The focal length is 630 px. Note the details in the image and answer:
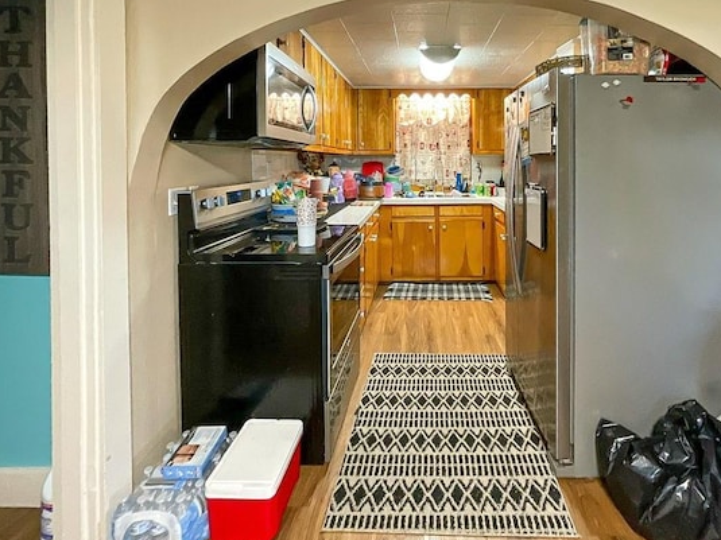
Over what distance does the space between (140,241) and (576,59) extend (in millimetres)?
1800

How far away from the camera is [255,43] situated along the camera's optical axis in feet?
7.05

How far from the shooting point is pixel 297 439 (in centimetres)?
230

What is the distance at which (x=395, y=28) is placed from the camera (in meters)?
3.99

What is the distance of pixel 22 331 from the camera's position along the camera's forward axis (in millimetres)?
2223

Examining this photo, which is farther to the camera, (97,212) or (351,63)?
(351,63)

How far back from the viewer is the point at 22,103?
6.90 ft

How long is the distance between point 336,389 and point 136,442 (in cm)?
85

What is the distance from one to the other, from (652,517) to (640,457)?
19cm

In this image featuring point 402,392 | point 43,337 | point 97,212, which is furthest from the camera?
point 402,392

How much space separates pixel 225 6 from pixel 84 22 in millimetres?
450

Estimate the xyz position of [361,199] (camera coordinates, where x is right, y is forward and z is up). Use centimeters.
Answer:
(2, 621, 70)

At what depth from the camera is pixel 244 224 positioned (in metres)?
3.15

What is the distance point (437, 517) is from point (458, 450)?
0.53 m

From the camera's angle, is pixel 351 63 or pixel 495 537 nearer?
pixel 495 537

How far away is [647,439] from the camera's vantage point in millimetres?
2116

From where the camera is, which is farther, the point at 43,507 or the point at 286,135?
the point at 286,135

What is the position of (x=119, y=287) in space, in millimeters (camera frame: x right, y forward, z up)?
(-757, 1996, -54)

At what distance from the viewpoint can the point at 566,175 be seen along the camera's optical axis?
2267mm

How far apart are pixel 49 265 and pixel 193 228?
1.77 feet

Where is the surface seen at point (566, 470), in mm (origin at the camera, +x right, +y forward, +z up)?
(796, 2396, -774)

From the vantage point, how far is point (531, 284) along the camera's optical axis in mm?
2798

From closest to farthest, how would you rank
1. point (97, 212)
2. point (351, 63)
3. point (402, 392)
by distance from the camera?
1. point (97, 212)
2. point (402, 392)
3. point (351, 63)
